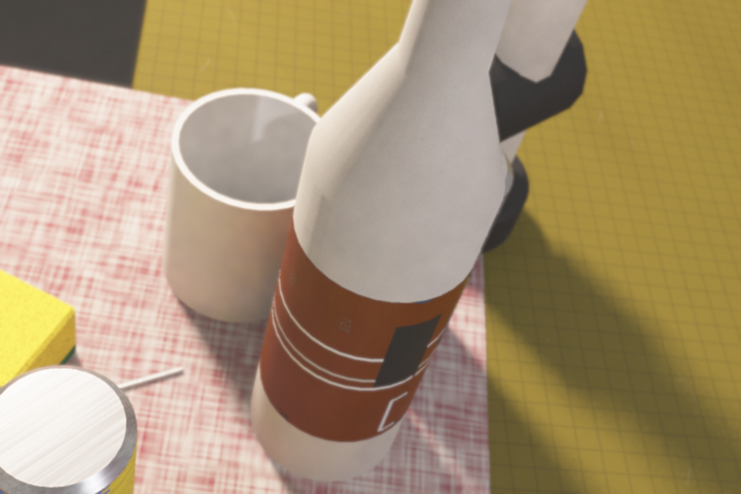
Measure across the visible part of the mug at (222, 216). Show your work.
Physical size ≈ 12.1 cm
Opposite edges: (198, 312), (255, 90)
Size in pixels = sqrt((255 - 198)^2 + (312 - 90)^2) = 229 px
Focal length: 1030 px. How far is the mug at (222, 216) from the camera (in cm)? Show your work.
Depth = focal length * physical size / size in pixels = 1030 * 12.1 / 229 = 54.4 cm
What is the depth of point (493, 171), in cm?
37.0
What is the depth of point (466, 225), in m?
0.368
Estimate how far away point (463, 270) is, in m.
0.394
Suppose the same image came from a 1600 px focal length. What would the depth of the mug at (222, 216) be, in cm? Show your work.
Depth = focal length * physical size / size in pixels = 1600 * 12.1 / 229 = 84.5 cm
